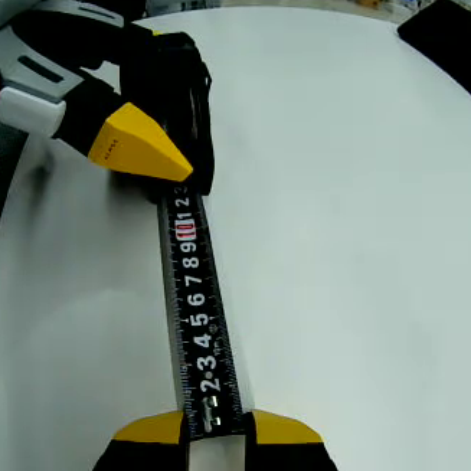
[INFO] the tape measure width estimate: 2.4 cm
